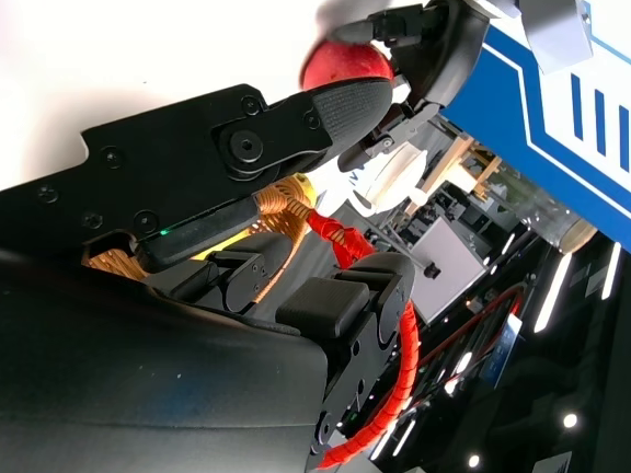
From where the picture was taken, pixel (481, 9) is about 0.33 metres away.
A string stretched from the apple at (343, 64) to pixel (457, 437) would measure 4.73 metres.
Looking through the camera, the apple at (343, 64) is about 0.35 metres away.
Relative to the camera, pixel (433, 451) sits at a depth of 4.48 metres.
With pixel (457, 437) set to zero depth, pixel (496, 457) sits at -0.76 metres.
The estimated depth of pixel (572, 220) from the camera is 1.42 metres.
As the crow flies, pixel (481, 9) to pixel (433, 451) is 4.95 metres.
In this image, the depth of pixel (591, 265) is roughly 4.51 metres.
